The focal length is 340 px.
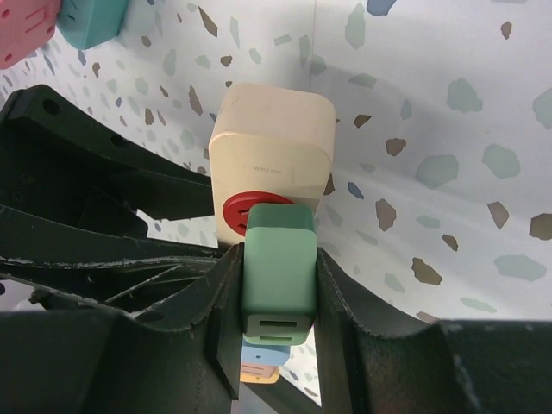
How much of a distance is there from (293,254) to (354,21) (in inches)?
4.01

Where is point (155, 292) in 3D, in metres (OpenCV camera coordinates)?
(-0.072, 0.046, 0.192)

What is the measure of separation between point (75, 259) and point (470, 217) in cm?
17.5

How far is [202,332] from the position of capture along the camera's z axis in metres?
0.061

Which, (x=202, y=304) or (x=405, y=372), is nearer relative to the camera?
(x=405, y=372)

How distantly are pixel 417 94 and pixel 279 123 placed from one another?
6.6 centimetres

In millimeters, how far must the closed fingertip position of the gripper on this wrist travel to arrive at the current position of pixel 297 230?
27

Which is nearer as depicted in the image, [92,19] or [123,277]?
[123,277]

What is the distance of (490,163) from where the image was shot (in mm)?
139

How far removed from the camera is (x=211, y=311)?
79 millimetres

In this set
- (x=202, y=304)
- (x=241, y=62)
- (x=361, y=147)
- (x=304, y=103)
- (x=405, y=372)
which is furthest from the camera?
(x=241, y=62)

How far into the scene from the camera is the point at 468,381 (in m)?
0.030

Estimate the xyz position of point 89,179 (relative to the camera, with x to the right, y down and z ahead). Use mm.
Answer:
(-105, -18, 182)

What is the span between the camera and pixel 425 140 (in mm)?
151

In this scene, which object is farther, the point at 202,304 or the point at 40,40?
the point at 40,40

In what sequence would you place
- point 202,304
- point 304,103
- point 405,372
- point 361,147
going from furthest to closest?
1. point 361,147
2. point 304,103
3. point 202,304
4. point 405,372

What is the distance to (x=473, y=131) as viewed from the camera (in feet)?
0.447

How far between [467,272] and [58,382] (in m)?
0.184

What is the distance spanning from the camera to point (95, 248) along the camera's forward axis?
5.77 inches

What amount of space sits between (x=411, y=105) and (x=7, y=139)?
0.586ft

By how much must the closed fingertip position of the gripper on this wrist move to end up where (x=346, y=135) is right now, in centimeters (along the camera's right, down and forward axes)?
(3.4, -5.7, 2.6)

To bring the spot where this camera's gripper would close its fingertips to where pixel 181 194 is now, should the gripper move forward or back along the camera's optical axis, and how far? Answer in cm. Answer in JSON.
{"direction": "forward", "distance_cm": 4.3}

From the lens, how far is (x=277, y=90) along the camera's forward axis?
0.126m

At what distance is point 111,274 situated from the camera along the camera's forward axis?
0.563ft

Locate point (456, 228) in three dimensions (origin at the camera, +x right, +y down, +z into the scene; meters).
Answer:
(0.084, 0.008, 0.164)

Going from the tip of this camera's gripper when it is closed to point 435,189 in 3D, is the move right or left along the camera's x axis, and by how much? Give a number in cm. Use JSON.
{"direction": "right", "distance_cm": 7.4}

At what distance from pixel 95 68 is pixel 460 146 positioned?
12.27 inches
